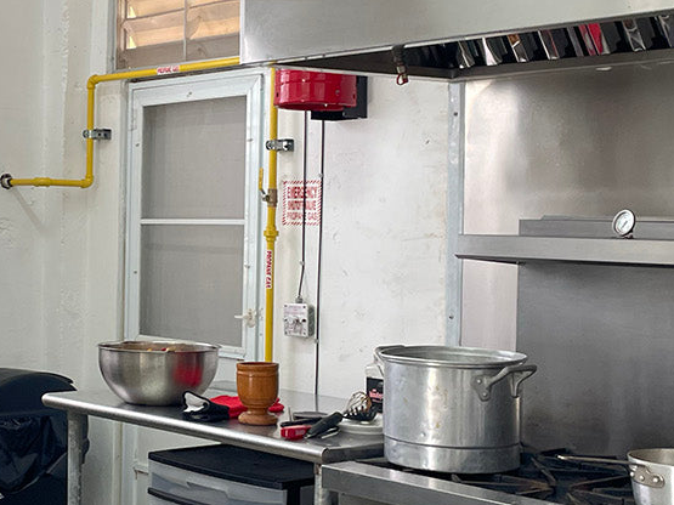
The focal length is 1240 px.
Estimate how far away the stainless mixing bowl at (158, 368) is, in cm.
378.3
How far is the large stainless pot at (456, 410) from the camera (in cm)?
285.5
